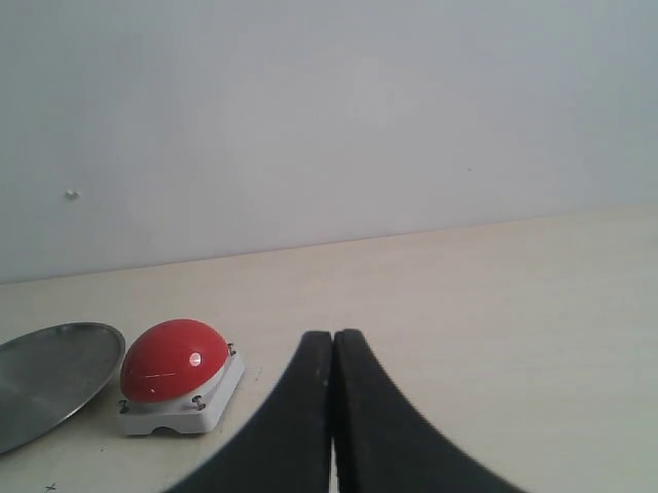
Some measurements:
Give me the depth of the spot at (108, 314). A rough figure will do.

626 millimetres

which is deeper the spot at (578, 148) or the spot at (361, 317)

the spot at (578, 148)

Which sits closer to the camera, the spot at (238, 298) or the spot at (629, 387), in this frame?

the spot at (629, 387)

What's the range from the camera to the spot at (500, 136)? A rough figure will do.

625 millimetres

So how far away from us is the spot at (539, 14) in this picture? A rough figure will do.

562 millimetres

How far would I have to move to get from the spot at (361, 317) to the spot at (238, 298) in a straight line? A rough figure will do.

165 millimetres

